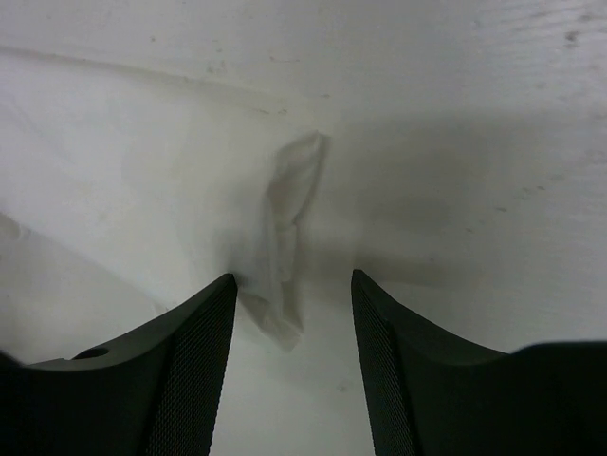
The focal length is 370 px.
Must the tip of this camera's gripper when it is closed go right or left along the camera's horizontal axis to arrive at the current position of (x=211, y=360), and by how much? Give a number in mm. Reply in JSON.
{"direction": "left", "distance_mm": 23}

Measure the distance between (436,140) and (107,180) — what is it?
0.187 meters

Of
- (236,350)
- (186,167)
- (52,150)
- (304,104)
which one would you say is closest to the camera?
(304,104)

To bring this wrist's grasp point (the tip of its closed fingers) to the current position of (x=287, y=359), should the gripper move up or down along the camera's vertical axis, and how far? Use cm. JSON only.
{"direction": "down", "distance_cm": 4.4}

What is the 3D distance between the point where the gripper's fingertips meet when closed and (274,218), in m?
0.028

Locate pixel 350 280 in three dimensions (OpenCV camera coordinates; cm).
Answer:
(1.8, 2.0, 15.3)

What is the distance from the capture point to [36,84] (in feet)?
0.750

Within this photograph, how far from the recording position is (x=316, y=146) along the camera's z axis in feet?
0.466

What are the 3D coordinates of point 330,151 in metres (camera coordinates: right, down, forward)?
(0.009, -0.030, 0.140)

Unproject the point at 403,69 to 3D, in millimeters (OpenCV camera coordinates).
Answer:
(31, -51, 118)

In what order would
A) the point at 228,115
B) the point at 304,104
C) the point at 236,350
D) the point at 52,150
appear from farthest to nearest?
the point at 52,150
the point at 236,350
the point at 228,115
the point at 304,104

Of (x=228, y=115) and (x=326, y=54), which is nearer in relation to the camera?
(x=326, y=54)

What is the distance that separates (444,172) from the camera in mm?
121

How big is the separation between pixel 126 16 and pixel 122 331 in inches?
7.91

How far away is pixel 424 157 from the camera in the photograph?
12.3 centimetres

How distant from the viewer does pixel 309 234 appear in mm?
156

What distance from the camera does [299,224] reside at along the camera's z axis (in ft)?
0.516

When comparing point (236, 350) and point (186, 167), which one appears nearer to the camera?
point (186, 167)

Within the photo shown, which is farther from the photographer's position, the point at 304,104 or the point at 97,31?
the point at 97,31

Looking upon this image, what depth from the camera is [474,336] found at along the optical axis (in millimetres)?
132

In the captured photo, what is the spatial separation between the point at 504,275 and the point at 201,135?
13.6 cm

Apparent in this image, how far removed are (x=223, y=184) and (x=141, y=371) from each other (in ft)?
0.373

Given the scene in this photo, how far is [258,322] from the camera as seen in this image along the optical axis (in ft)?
0.604

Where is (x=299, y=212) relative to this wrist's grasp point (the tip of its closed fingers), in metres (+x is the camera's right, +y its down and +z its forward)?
(0.003, -0.027, 0.006)

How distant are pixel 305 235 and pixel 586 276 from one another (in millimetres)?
97

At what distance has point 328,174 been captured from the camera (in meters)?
0.143
